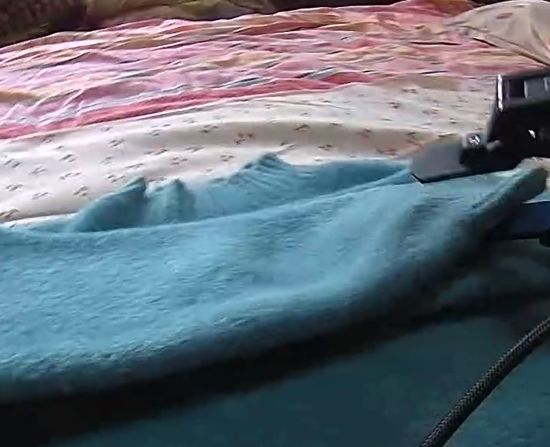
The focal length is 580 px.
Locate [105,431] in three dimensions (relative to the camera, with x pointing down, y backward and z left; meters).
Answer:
(0.072, -0.187, 0.059)

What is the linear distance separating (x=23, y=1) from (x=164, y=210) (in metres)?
1.396

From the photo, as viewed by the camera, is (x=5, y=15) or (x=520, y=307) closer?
(x=520, y=307)

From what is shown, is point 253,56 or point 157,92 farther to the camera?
point 253,56

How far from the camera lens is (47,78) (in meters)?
0.727

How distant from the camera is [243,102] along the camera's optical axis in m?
0.611

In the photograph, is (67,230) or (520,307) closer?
(520,307)

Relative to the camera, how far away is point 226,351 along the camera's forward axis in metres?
0.212

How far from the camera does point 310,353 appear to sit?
0.229m

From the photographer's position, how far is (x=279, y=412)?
20.3cm

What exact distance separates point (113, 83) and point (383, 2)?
43.56 inches

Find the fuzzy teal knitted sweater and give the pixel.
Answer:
[189, 292]

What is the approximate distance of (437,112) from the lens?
0.623 meters

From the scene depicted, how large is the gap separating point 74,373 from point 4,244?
4.26 inches

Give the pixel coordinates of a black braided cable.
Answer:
[460, 416]

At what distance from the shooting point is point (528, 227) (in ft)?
0.892

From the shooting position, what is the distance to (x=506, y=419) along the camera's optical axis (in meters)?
0.206

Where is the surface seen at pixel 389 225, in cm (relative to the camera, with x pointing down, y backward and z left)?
(0.0, -28.8, -5.7)

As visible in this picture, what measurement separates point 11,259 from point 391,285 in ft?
0.572
